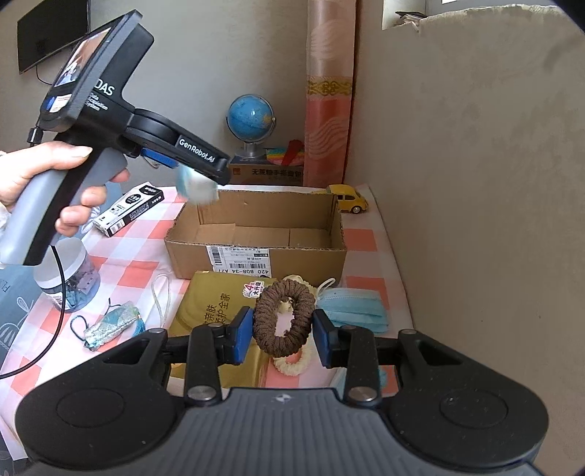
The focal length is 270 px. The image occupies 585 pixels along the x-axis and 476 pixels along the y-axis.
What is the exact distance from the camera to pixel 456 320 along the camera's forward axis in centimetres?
22.2

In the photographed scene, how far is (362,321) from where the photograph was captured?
0.290 m

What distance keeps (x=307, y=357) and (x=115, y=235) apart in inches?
16.60

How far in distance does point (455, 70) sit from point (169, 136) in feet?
0.969

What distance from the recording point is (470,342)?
0.192 meters

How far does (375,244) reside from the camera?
1.431 ft

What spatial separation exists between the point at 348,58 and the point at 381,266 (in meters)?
0.699

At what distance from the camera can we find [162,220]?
1.604 ft

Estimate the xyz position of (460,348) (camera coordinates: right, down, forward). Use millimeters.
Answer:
(166, 91, 206)

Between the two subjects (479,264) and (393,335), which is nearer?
(479,264)

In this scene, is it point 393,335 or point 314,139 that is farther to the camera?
point 314,139

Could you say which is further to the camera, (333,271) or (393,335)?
(333,271)

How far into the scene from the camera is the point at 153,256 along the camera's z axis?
41.3 centimetres

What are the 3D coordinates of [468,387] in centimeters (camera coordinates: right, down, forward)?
(4.6, 3.4, 5.0)

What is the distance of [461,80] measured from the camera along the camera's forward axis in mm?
197

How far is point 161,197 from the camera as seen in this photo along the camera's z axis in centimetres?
54.4

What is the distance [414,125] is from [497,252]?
0.252 meters
